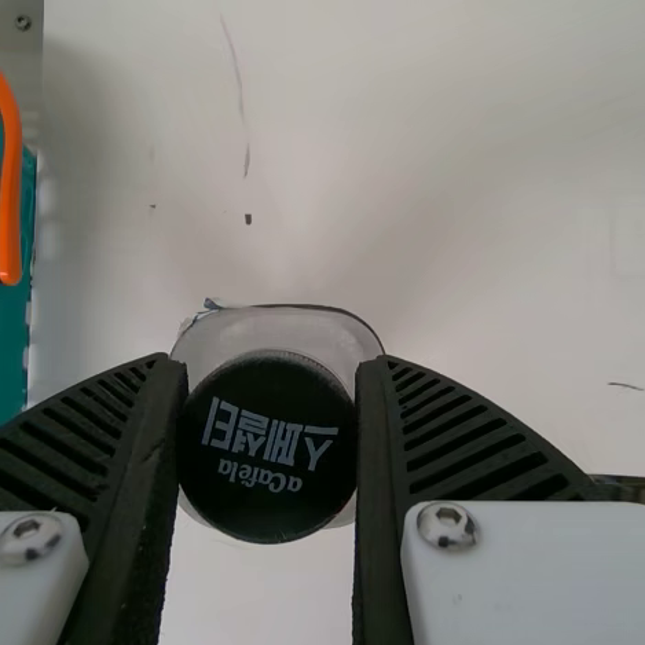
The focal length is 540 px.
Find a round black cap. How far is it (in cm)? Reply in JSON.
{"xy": [267, 427], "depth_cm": 10.8}
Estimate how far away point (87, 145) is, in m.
0.325
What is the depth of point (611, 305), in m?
0.335
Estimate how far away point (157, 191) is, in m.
0.325
